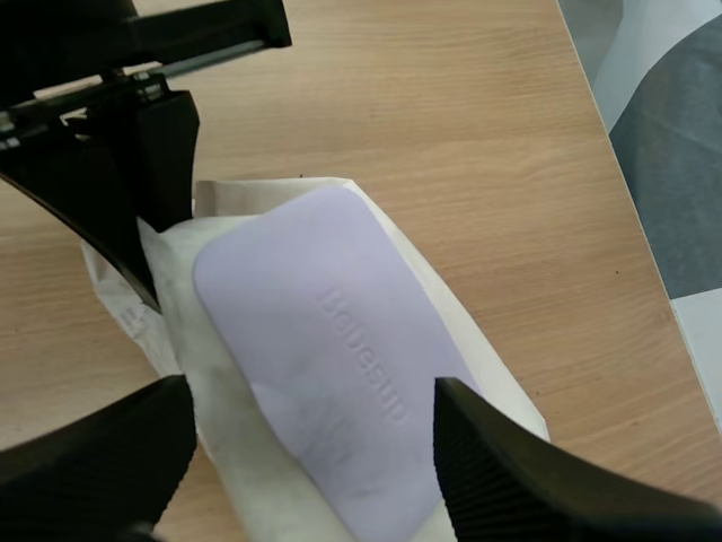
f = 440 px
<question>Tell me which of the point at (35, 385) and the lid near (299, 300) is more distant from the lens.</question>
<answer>The point at (35, 385)</answer>
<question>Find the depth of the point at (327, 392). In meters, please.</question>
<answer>0.14 m</answer>
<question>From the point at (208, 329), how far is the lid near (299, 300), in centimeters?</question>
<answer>3 cm</answer>
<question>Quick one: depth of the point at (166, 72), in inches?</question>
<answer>5 in</answer>
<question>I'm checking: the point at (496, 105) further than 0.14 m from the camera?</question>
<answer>Yes</answer>
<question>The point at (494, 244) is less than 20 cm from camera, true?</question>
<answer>No</answer>
